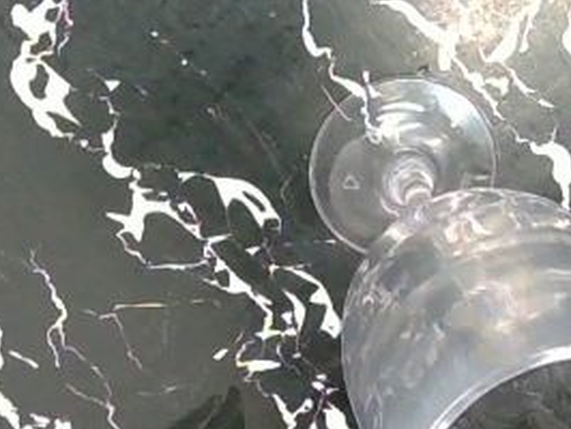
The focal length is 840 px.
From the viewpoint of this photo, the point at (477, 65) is 29.1 centimetres away.
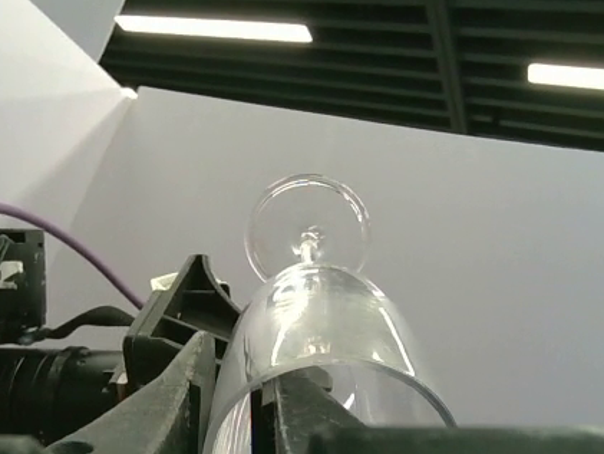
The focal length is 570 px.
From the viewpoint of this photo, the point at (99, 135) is 96.0 centimetres away.
